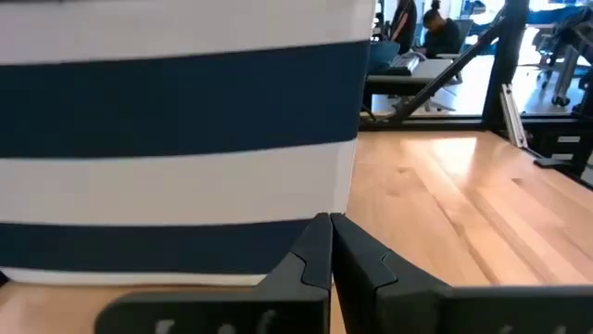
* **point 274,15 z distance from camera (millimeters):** 139
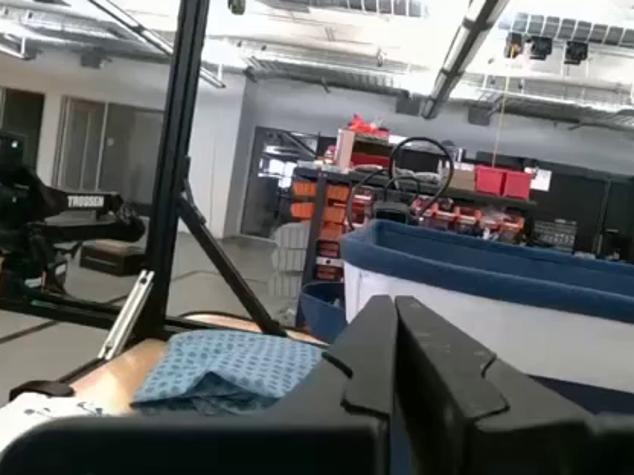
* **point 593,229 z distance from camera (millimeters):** 4179
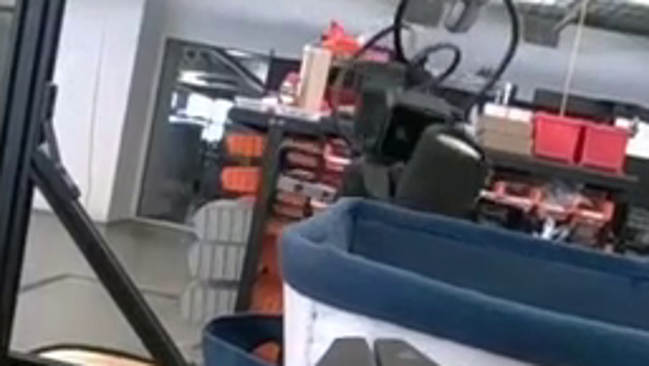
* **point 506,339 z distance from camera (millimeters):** 146
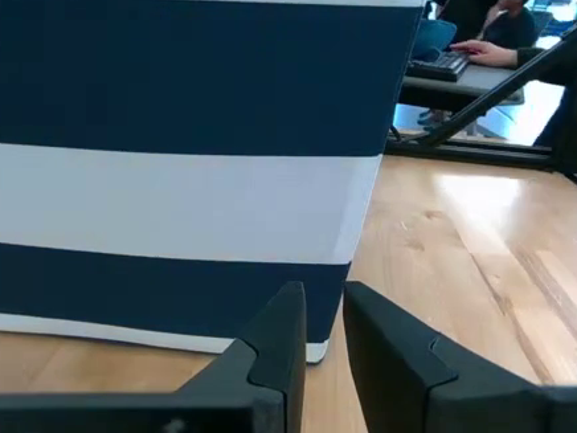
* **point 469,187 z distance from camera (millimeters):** 624
